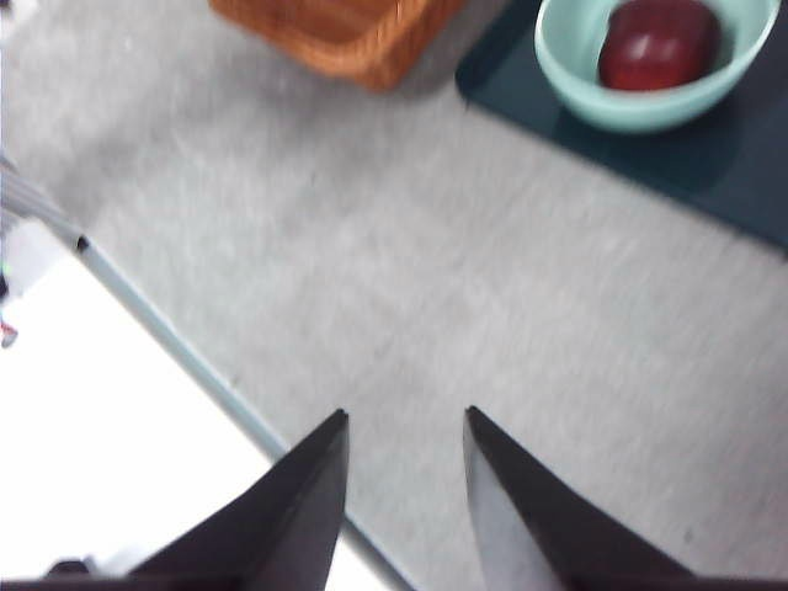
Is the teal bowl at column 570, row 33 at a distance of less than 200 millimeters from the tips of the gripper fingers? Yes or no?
no

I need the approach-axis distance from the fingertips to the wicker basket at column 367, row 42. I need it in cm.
roughly 28.6 centimeters

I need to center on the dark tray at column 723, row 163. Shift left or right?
right

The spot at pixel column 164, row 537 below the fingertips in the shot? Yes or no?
yes

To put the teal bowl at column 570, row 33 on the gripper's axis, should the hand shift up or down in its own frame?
up

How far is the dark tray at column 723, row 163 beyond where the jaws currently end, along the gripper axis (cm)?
roughly 21.4 centimeters

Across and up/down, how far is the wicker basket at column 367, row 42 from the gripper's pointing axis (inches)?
left by 0.9 inches / up by 3.7 inches

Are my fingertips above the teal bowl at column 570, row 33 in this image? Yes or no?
no

